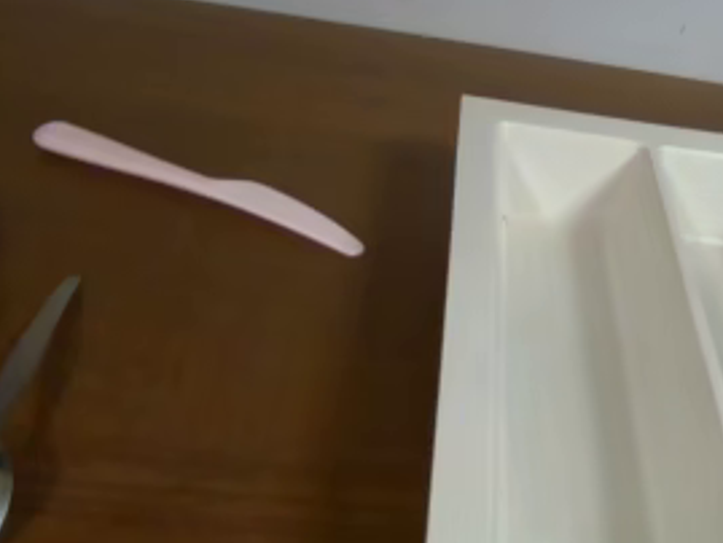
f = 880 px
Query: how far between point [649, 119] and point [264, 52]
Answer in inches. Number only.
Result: 9.5
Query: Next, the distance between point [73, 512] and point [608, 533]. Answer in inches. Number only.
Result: 6.8
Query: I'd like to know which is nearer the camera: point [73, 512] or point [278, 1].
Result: point [73, 512]
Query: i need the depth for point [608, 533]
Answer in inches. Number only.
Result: 11.3
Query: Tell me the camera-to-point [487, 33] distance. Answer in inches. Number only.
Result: 23.4
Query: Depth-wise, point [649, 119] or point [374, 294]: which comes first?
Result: point [374, 294]
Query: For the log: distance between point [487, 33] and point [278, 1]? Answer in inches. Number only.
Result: 5.5
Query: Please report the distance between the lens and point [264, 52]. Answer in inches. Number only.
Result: 21.9
